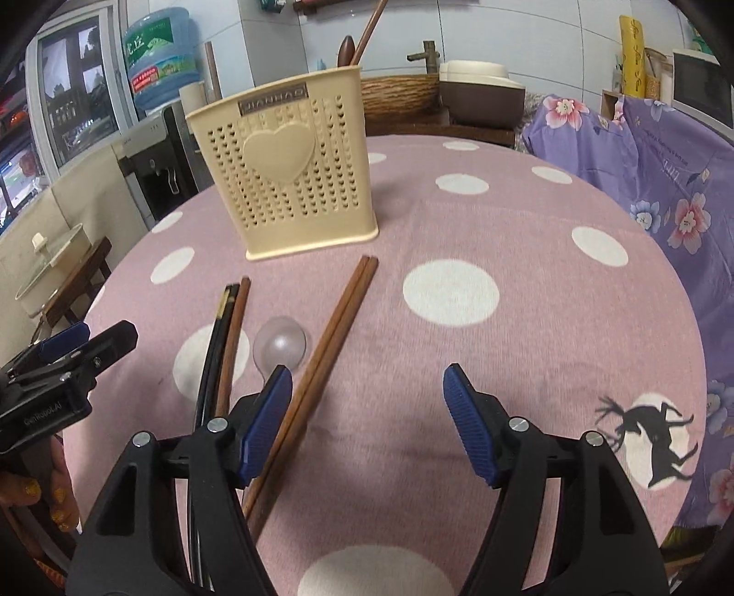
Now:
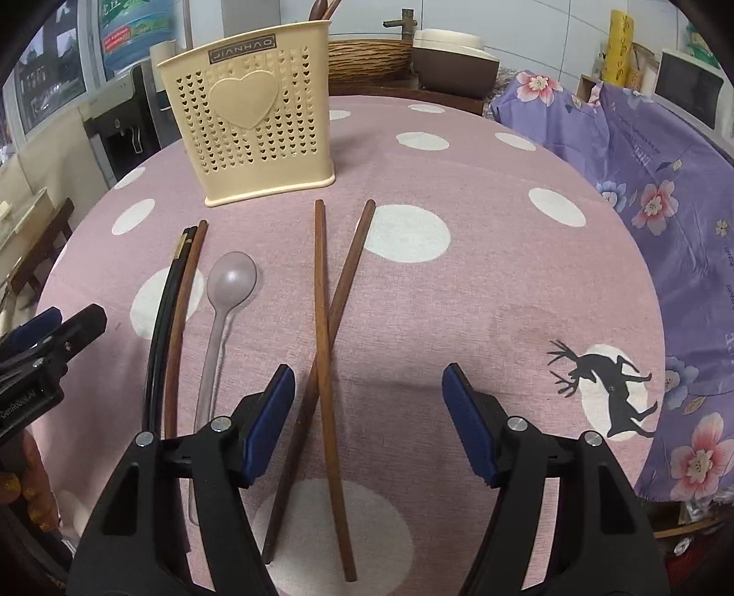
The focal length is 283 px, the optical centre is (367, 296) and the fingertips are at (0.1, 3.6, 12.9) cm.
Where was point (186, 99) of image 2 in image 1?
[220, 152]
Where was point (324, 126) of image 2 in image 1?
[364, 179]
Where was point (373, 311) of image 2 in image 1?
[424, 381]
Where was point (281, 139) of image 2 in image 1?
[321, 193]
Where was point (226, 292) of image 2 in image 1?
[275, 359]
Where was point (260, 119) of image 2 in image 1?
[298, 173]
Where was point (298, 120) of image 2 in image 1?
[338, 174]
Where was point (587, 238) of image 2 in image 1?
[631, 277]
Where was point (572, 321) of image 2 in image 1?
[619, 374]
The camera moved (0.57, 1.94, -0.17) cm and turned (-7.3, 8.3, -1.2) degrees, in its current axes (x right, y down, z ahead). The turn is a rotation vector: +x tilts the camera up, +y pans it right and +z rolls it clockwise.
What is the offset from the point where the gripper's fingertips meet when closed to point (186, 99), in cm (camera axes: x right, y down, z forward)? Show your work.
Same point in image 1: (220, 152)
Lens distortion: too large to triangulate
Depth by eye ≈ 14.8 cm
Right of the camera ≈ -14.4 cm
Down from the camera ≈ -15.7 cm
Offset = (right, down, depth) - fingertips = (-14.4, -15.7, 14.8) - (0.1, 3.6, 12.9) = (-14.5, -19.3, 1.9) cm
Between the fingers? no
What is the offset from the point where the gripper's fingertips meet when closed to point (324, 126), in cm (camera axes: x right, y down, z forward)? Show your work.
Same point in image 1: (364, 179)
Lens distortion: too large to triangulate
Depth by eye ≈ 20.4 cm
Right of the camera ≈ -3.7 cm
Down from the camera ≈ -14.2 cm
Offset = (right, down, depth) - fingertips = (-3.7, -14.2, 20.4) - (0.1, 3.6, 12.9) = (-3.8, -17.8, 7.5) cm
Between the fingers? no
